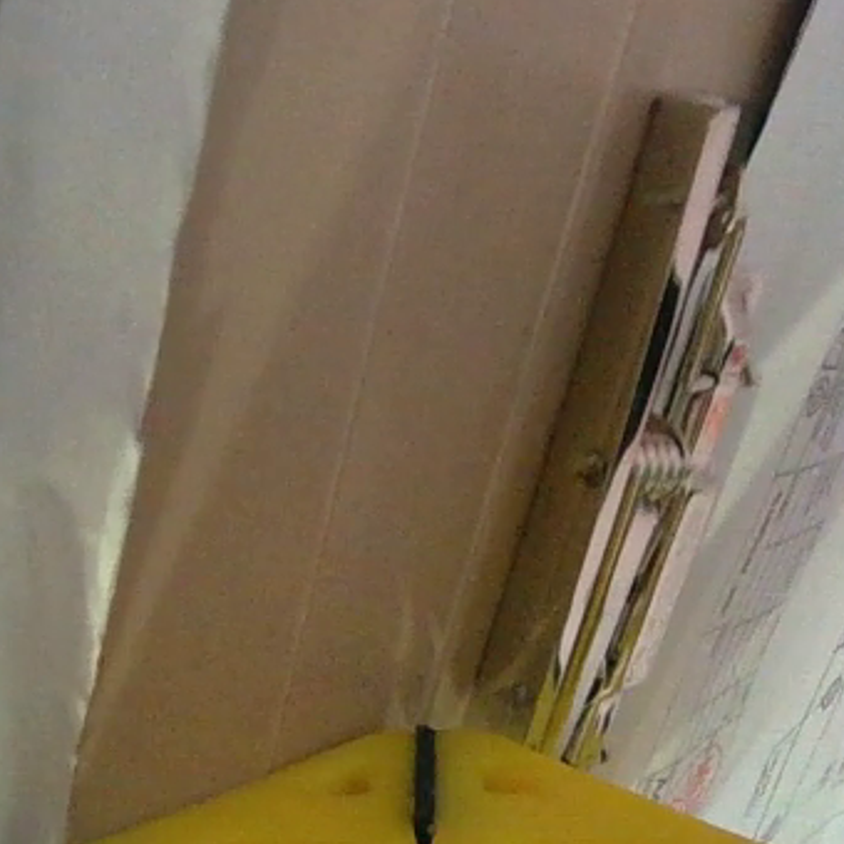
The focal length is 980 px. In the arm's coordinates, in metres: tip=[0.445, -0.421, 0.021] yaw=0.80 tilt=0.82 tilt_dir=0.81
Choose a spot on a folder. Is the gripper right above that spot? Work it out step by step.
Folder: at (415, 316)
Where the gripper would land: (425, 721)
Gap right in the image: about -0.005 m
Gap up in the image: about 0.045 m
Image right, in the arm's axes = (cos(yaw), sin(yaw)) = (cos(0.80), sin(0.80)) = (0.697, 0.717)
Image up, in the arm's axes = (-sin(yaw), cos(yaw)) = (-0.717, 0.697)
Move = gap right * image right + gap up * image up = -0.005 * (0.697, 0.717) + 0.045 * (-0.717, 0.697) = (-0.036, 0.028) m
Target = tip + move = (0.445, -0.421) + (-0.036, 0.028) = (0.409, -0.393) m
Length of the move = sqrt((-0.036)^2 + 0.028^2) = 0.046 m
Lined up (within 0.02 m)? 0.046 >= 0.02, so no
